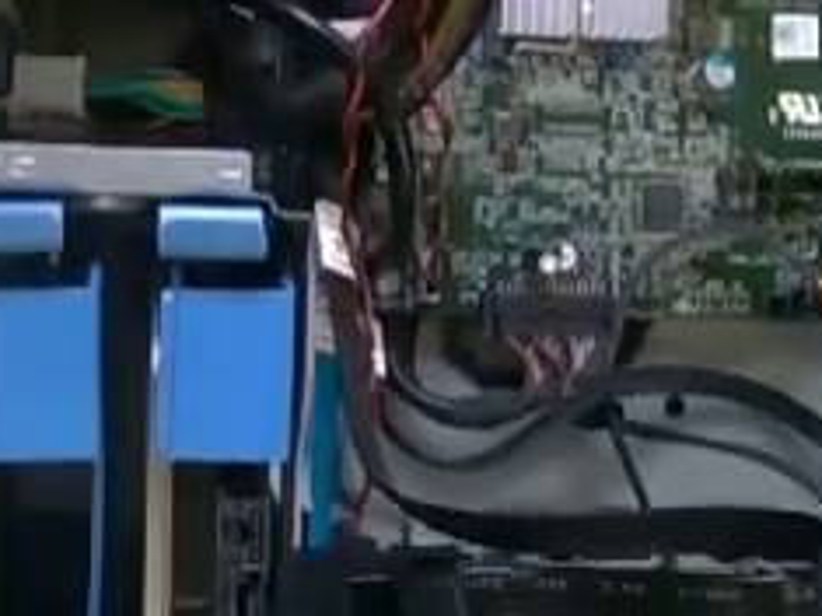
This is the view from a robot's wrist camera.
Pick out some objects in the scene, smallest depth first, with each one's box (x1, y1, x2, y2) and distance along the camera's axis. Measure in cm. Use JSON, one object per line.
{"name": "black cable", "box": [385, 318, 539, 430], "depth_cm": 34.9}
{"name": "black cable", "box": [385, 427, 528, 476], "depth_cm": 36.2}

